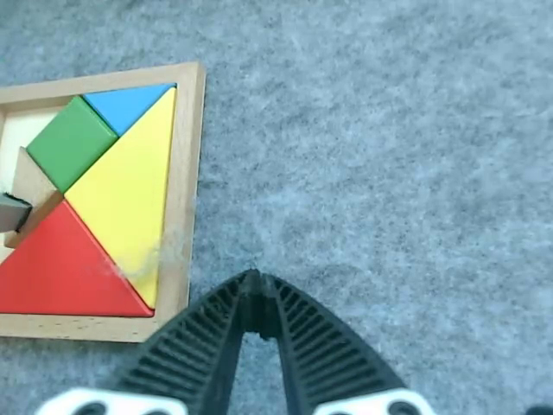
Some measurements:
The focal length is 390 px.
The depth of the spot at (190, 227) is 16.4cm.
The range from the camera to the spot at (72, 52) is 20.7cm.
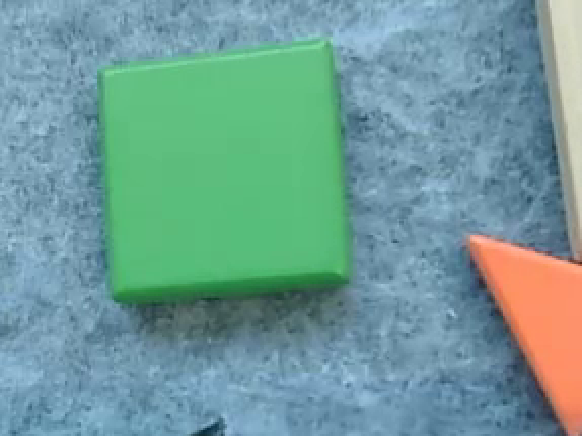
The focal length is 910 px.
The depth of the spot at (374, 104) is 13.9cm.
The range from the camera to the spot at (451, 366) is 13.0cm.
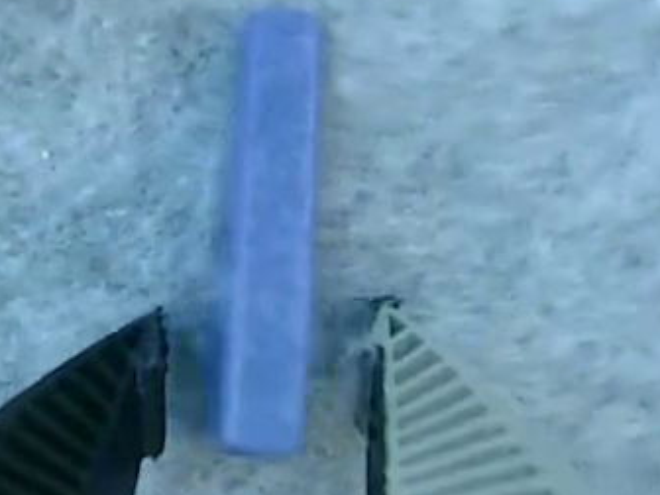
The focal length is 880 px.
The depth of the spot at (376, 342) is 12.0cm.
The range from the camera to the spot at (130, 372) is 11.2cm.
